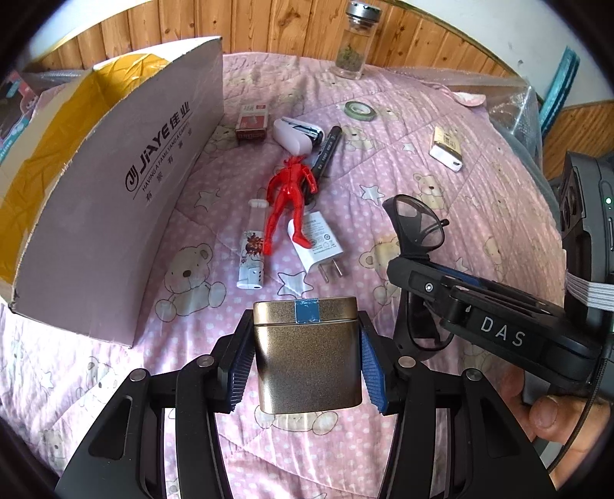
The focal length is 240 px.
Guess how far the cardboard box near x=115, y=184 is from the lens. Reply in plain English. I'd say 11 cm.
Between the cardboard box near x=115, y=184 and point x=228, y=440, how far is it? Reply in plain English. 19 cm or so.
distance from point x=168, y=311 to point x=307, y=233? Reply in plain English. Close to 13 cm.
